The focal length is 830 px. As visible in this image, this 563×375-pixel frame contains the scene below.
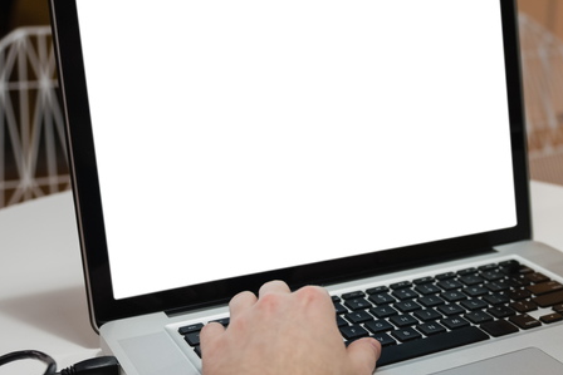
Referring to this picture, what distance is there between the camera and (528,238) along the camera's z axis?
2.69 feet

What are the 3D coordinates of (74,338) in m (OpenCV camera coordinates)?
(-0.17, 0.13, 0.72)

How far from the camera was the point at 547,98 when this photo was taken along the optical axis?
196cm

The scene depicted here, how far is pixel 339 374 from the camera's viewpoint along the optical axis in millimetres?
522

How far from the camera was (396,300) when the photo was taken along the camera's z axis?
684mm

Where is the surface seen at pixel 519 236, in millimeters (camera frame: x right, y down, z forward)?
(241, 50, 812)

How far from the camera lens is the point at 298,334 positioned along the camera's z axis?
1.83 feet

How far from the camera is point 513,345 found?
0.61m

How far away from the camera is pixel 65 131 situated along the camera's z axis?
0.64 m

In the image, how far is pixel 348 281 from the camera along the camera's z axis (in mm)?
736

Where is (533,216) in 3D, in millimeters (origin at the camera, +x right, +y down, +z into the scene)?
(316, 36, 1005)

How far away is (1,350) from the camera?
2.31 ft
